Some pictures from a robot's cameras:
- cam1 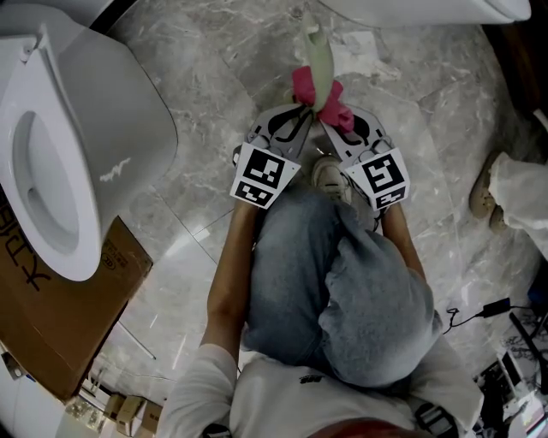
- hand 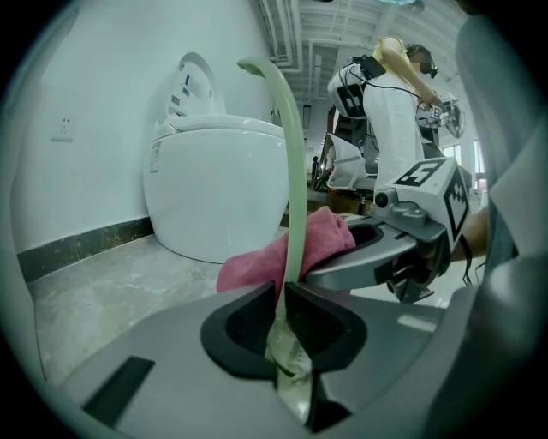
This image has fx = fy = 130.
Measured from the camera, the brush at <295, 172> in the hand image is 3.1 in away.
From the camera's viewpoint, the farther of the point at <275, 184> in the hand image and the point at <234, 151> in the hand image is the point at <275, 184> in the hand image.
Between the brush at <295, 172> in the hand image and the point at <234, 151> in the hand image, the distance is 11.5 in.
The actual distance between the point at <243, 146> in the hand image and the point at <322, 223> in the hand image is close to 11.5 in.
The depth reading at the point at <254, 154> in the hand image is 12.5 in.
